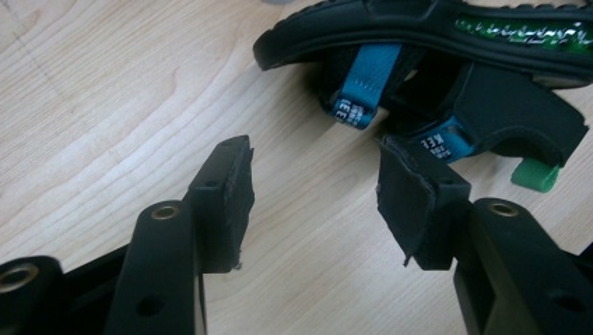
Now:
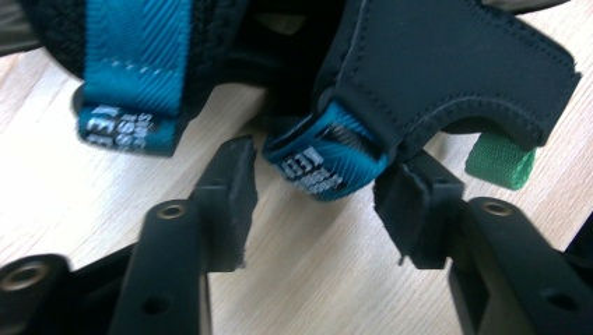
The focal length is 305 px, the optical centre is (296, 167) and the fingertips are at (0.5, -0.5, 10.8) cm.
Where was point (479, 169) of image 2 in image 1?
[520, 179]
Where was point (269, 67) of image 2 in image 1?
[400, 104]
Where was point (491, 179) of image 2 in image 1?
[528, 185]
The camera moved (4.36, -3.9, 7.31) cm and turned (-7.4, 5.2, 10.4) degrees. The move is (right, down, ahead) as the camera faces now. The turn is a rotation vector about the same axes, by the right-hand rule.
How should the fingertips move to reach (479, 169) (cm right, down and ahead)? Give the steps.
Same point in image 1: (520, 179)
Lens distortion: small
With the camera's turn undone = (520, 179) rotated by (7.4, -5.2, -10.4) degrees = (477, 104)
Disparity in y = 104 − 169 = -65 px
Pixels from centre = 104 − 167 = -63 px
Depth = (focal length × move down − pixels from centre × move ahead) ÷ disparity = (305 × (-3.9) − (-63) × 7.31) ÷ (-65) = (-1189.5 − (-460.53)) ÷ (-65) = -728.97 ÷ (-65) = 11.2 cm
Right of the camera = (x − centre x) × depth ÷ focal length = (479 − 296) × 11.2 ÷ 305 = 6.7 cm
Down from the camera = (y − centre y) × depth ÷ focal length = (169 − 167) × 11.2 ÷ 305 = 0.1 cm
Offset = (right, down, depth) − fingertips = (6.7, 0.1, 11.2) − (0.5, -0.5, 10.8) = (6.2, 0.6, 0.4) cm
If I closed now, would that point be between the fingertips? no
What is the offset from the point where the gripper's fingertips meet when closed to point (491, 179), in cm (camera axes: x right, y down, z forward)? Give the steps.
Same point in image 1: (528, 185)
Lens distortion: small
With the camera's turn undone = (528, 185) rotated by (7.4, -5.2, -10.4) degrees = (485, 108)
Disparity in y = 108 − 179 = -71 px
Pixels from centre = 108 − 167 = -59 px
Depth = (focal length × move down − pixels from centre × move ahead) ÷ disparity = (305 × (-3.9) − (-59) × 7.31) ÷ (-71) = (-1189.5 − (-431.29)) ÷ (-71) = -758.21 ÷ (-71) = 10.7 cm
Right of the camera = (x − centre x) × depth ÷ focal length = (491 − 296) × 10.7 ÷ 305 = 6.8 cm
Down from the camera = (y − centre y) × depth ÷ focal length = (179 − 167) × 10.7 ÷ 305 = 0.4 cm
Offset = (right, down, depth) − fingertips = (6.8, 0.4, 10.7) − (0.5, -0.5, 10.8) = (6.3, 0.9, -0.1) cm
If I closed now, would that point be between the fingertips? no
